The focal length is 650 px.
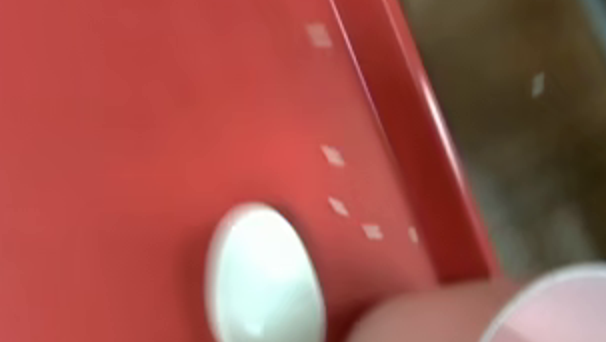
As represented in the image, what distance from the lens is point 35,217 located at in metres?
0.181

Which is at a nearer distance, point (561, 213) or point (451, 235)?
point (451, 235)

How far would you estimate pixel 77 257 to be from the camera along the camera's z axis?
18.3 cm

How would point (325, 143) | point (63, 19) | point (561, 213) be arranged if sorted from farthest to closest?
point (561, 213) > point (325, 143) > point (63, 19)

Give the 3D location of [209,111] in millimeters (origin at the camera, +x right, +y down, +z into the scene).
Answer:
(-28, -18, 200)

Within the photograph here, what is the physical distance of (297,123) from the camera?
0.208m

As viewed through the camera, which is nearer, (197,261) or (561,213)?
(197,261)

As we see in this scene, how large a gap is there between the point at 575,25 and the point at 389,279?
0.133 metres

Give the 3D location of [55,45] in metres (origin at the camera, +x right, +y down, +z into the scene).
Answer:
(-0.068, -0.035, 0.188)

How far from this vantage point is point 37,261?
0.589 feet

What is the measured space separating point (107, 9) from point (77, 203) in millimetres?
56

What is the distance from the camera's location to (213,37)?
203 millimetres

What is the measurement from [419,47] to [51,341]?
0.495 feet

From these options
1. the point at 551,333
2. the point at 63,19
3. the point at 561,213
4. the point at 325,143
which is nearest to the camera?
the point at 551,333

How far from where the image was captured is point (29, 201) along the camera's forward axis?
18.1cm

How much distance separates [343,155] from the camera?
0.697ft

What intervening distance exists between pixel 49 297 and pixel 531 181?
17.0 centimetres

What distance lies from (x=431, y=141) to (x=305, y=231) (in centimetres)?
5.1

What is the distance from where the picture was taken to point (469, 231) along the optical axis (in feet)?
0.695

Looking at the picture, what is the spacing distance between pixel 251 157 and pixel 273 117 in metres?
0.015

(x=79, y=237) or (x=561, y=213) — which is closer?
(x=79, y=237)

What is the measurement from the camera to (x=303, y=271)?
7.65 inches

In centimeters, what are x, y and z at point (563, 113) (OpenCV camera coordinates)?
(10.3, -2.3, 25.0)
